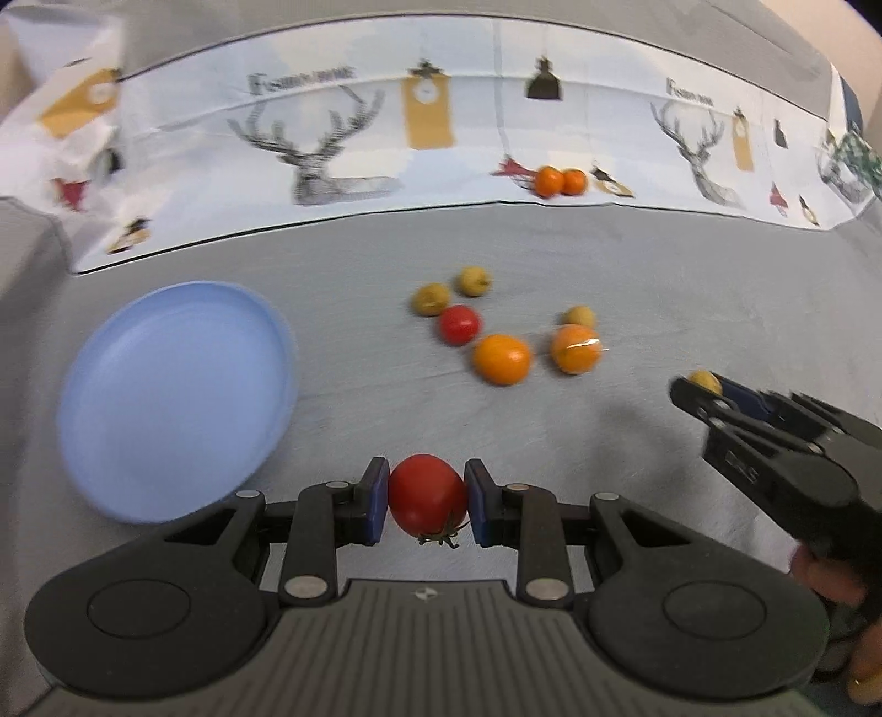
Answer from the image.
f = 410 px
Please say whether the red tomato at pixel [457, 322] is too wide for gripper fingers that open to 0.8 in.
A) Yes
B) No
A)
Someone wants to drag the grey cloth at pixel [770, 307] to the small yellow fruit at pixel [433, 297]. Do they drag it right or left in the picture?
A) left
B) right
A)
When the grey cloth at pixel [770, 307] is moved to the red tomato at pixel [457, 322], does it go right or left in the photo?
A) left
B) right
A)
